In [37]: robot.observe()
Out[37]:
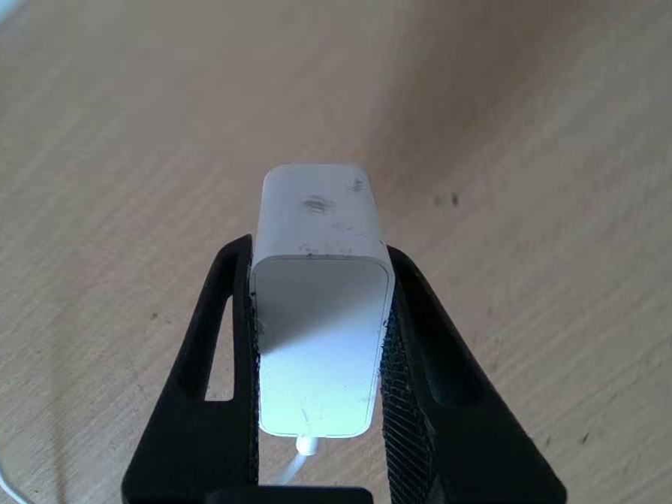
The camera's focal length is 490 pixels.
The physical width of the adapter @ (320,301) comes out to 1.1 inches.
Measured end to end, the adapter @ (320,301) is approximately 2.8 inches.
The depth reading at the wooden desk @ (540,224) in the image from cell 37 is 7.3 inches.
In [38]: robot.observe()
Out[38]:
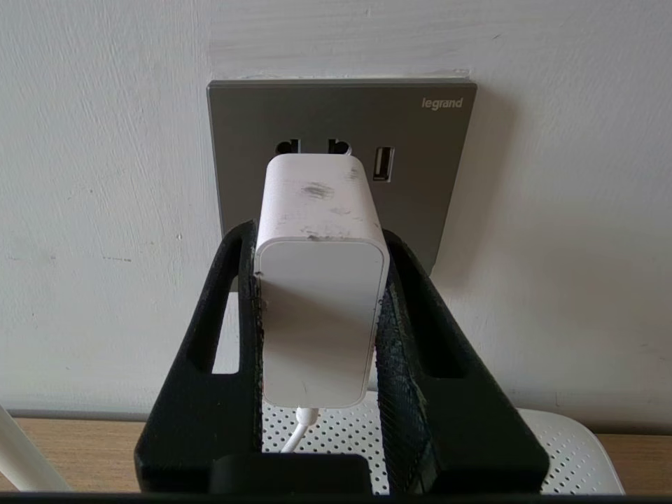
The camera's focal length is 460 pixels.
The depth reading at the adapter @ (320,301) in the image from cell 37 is 4.0 inches.
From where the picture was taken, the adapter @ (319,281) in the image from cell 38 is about 4.1 inches away.
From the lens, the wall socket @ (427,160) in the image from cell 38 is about 6.0 inches away.
